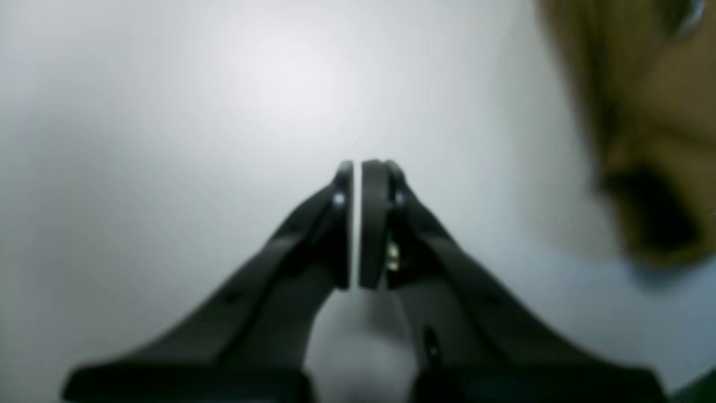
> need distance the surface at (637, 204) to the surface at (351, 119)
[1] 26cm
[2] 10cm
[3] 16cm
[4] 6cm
[3] 16cm
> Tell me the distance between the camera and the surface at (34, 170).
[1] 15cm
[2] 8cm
[1] 15cm
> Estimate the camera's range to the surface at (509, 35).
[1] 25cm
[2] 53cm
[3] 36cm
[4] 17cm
[4] 17cm
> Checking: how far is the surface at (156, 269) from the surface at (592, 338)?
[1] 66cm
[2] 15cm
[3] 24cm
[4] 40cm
[3] 24cm
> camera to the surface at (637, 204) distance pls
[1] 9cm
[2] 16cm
[2] 16cm
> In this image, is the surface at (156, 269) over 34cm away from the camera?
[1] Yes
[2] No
[2] No
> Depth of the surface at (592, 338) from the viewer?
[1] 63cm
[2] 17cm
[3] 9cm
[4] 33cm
[2] 17cm
